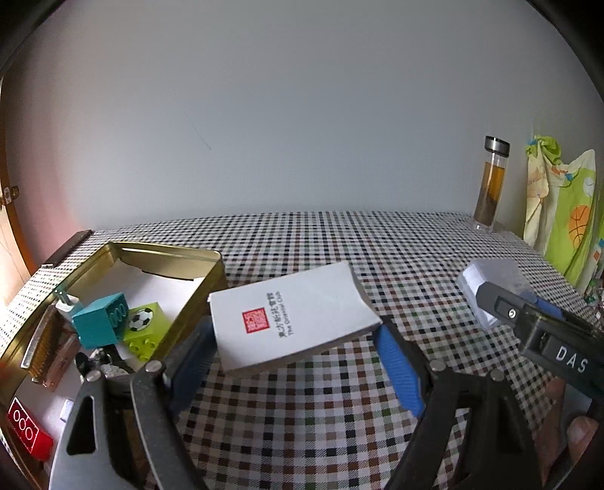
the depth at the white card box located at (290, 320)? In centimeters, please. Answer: 9.9
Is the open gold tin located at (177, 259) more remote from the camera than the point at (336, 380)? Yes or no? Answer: Yes
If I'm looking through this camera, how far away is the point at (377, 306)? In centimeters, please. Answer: 22.3
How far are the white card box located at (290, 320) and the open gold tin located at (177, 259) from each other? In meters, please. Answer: 0.191
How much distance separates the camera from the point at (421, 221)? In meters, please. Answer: 0.419
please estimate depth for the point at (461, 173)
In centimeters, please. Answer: 41.4
